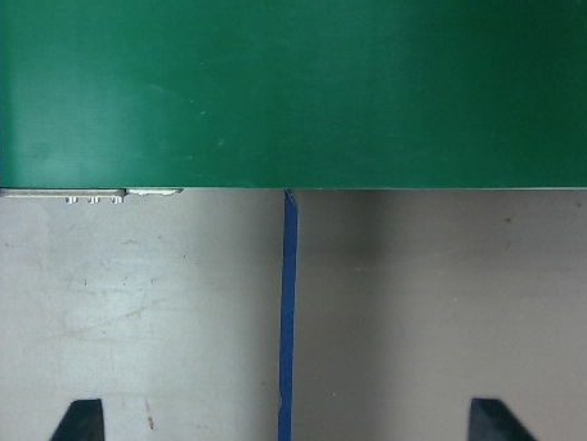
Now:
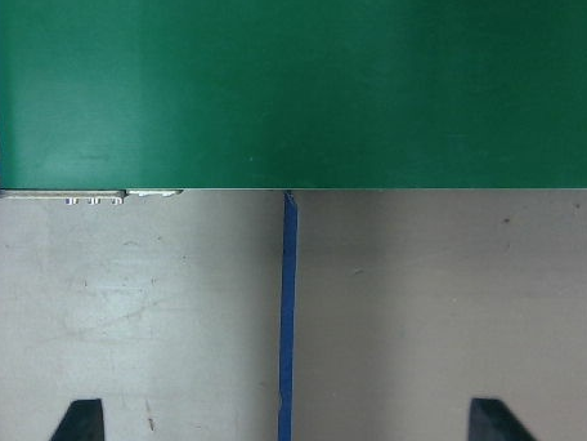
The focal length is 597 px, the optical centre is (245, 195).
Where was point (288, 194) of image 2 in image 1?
[289, 193]
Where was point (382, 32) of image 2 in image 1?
[384, 31]
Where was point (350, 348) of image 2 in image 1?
[351, 348]
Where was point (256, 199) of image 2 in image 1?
[257, 198]
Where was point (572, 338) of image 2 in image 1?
[572, 338]
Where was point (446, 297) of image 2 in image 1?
[446, 296]
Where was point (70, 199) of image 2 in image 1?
[69, 198]
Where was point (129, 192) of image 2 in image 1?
[129, 191]
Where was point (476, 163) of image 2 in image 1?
[478, 162]
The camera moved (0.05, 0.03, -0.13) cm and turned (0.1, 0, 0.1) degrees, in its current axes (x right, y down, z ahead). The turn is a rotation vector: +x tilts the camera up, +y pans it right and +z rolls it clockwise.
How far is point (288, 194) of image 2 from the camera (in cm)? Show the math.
Same point in image 1: (289, 193)
Lens distortion: small
With the camera's turn undone = (289, 193) rotated by (-0.1, 0, -0.1) degrees = (289, 194)
Disparity in x = 289 - 288 = 1 px, too small to triangulate
Depth ≈ 43.8 cm
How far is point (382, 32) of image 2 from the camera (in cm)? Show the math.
Same point in image 1: (384, 31)
Lens distortion: small
With the camera's turn undone = (384, 31) rotated by (-0.1, 0, -0.1) degrees = (384, 32)
Disparity in x = 384 - 382 = 2 px, too small to triangulate
Depth ≈ 35.7 cm
